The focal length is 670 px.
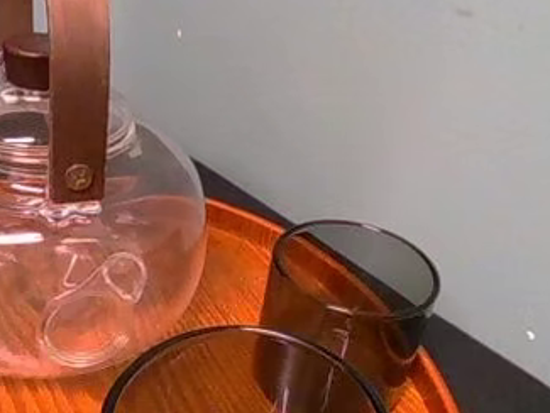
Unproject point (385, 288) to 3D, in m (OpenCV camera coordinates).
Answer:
(0.046, 0.035, 0.288)

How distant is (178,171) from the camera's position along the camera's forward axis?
28.4cm

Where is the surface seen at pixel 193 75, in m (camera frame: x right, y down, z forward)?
(-0.058, -0.091, 0.471)

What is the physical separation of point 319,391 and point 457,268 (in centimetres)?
18.7

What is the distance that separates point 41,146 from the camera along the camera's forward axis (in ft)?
0.783

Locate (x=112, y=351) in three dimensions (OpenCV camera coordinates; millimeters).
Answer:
(-63, 56, 250)

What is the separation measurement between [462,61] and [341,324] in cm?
15.2

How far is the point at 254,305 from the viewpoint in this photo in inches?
12.90

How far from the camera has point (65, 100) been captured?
20.6 centimetres

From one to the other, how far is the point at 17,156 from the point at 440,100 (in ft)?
0.670

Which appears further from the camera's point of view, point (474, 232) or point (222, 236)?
point (222, 236)

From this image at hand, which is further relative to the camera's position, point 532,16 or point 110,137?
point 532,16

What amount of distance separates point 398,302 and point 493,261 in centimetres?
7.9

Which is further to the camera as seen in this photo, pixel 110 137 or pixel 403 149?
pixel 403 149

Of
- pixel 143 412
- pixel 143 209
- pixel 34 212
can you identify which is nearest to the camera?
pixel 143 412

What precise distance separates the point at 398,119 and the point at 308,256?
10.7cm

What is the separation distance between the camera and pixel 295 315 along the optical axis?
252 mm

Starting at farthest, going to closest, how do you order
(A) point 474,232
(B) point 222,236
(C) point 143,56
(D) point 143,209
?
(C) point 143,56 → (B) point 222,236 → (A) point 474,232 → (D) point 143,209

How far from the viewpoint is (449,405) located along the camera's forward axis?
0.265 meters

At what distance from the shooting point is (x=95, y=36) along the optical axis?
0.664 feet

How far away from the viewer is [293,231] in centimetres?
28.1

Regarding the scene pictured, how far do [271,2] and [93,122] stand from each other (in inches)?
8.65

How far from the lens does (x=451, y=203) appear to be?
346 mm
